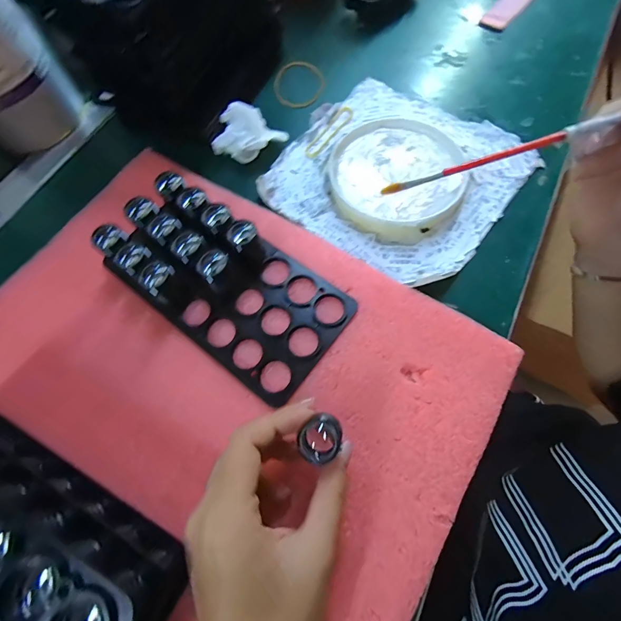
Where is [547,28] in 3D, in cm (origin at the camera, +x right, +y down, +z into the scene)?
(27.1, -32.3, 37.9)

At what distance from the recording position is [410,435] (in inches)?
8.60

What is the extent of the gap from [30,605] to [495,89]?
20.57 inches

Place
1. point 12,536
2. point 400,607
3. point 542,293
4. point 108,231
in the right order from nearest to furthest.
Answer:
point 12,536
point 400,607
point 108,231
point 542,293

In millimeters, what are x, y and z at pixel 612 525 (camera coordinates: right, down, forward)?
(194, 138, 213)

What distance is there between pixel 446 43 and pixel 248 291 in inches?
15.05

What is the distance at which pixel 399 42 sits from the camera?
1.304 feet

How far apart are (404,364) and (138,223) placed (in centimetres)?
23.0

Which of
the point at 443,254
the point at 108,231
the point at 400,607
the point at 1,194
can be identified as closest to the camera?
the point at 400,607

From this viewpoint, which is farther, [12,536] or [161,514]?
[161,514]

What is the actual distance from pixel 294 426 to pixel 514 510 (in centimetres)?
23.2

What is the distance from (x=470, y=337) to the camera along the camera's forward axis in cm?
24.1

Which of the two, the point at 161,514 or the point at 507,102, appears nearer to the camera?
the point at 161,514

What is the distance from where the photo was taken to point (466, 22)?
40.1cm

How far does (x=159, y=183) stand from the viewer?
26.7 cm

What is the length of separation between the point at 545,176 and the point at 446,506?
0.295 m

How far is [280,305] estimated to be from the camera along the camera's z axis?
0.846 ft

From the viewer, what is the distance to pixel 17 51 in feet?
0.950

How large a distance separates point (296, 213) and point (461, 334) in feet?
0.567

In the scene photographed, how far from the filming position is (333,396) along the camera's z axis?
230mm

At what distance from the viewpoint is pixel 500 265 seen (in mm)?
276

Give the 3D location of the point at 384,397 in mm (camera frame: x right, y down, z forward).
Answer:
(51, 60, 229)

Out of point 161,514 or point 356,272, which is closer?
point 161,514
